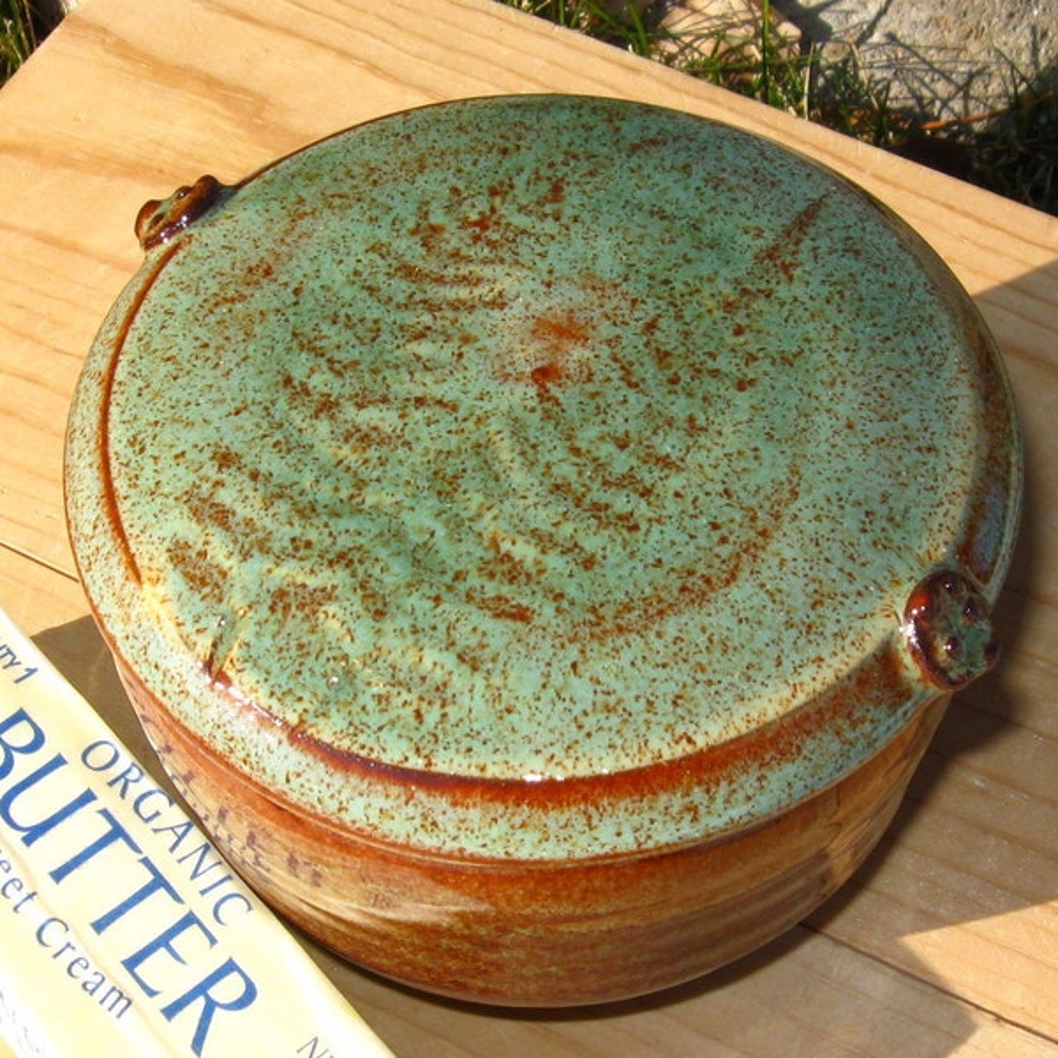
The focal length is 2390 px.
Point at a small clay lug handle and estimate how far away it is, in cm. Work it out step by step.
Location: (949, 630)
Endpoints: (938, 570), (961, 686)
Apparent span = sqrt((961 - 938)^2 + (686 - 570)^2) = 118 px
Actual span ≈ 1.7 cm
Distance from the camera = focal length * actual span / apparent span = 2390 * 1.7 / 118 = 34.4 cm
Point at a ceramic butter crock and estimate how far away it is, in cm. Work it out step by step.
Location: (540, 535)
Endpoints: (67, 464), (991, 598)
Apparent span = sqrt((991 - 67)^2 + (598 - 464)^2) = 934 px
Actual span ≈ 13.4 cm
Distance from the camera = focal length * actual span / apparent span = 2390 * 13.4 / 934 = 34.3 cm
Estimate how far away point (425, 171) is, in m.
0.38
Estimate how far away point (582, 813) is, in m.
0.32
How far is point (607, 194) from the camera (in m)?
0.37
